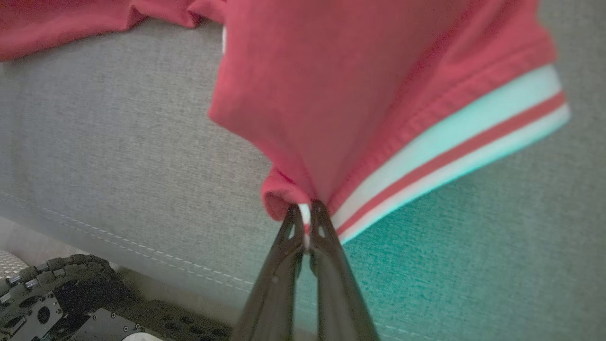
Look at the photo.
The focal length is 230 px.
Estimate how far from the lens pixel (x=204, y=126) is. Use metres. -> 0.130 metres.
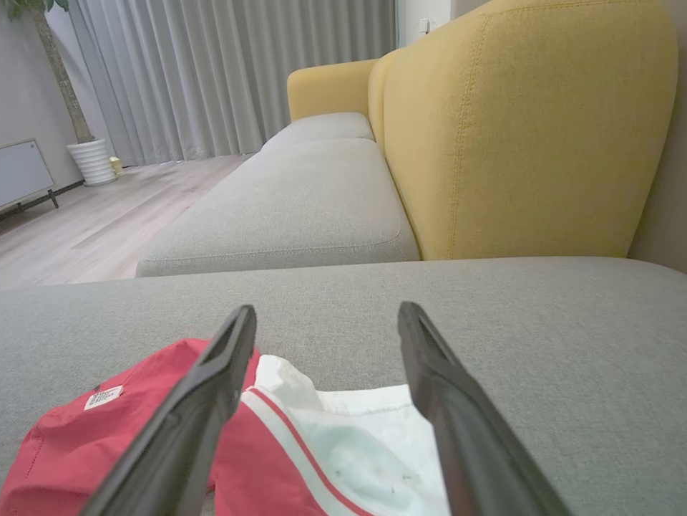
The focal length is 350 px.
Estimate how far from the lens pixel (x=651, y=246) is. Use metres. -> 0.555 metres.
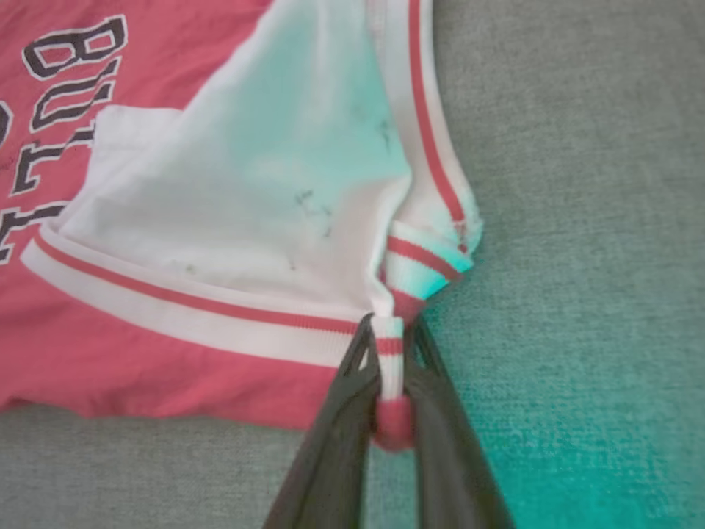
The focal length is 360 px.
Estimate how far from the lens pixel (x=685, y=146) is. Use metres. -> 0.092 metres.
